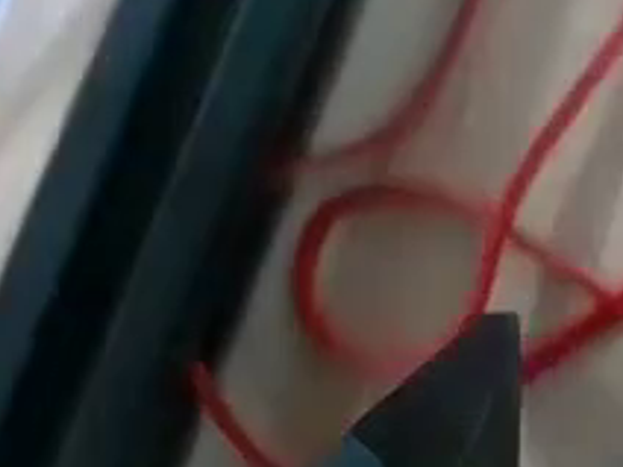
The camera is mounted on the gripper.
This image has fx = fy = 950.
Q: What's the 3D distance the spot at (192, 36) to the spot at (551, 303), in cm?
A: 4.9 centimeters
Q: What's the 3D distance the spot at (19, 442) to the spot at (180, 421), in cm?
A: 1.7 centimeters
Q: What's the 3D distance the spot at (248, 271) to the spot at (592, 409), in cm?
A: 4.3 centimeters
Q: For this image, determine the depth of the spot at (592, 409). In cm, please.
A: 10.5 centimeters
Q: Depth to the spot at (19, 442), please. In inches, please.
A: 4.3 inches
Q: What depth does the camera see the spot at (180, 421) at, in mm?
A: 115 millimeters
